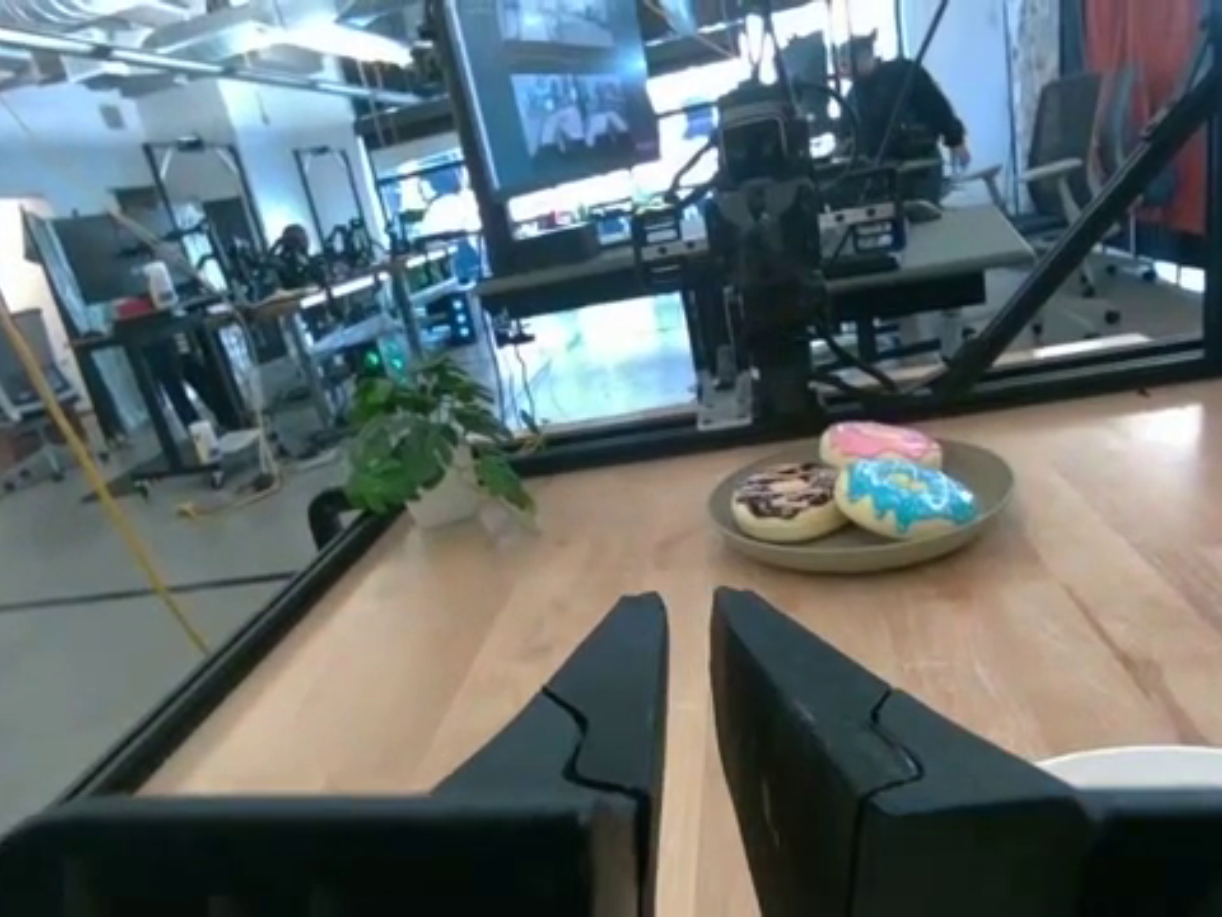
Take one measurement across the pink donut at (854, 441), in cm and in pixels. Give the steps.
Real size ≈ 7.5 cm
Edges: (821, 445), (938, 445)
Size in the image = 938 - 821 = 117 px
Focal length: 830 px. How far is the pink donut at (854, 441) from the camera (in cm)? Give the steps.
Depth = focal length * real size / size in the image = 830 * 7.5 / 117 = 53.2 cm
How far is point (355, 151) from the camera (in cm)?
448.7
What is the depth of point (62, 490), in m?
4.19
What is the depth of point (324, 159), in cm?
446.3
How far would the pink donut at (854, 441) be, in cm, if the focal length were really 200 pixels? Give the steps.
Depth = focal length * real size / size in the image = 200 * 7.5 / 117 = 12.8 cm
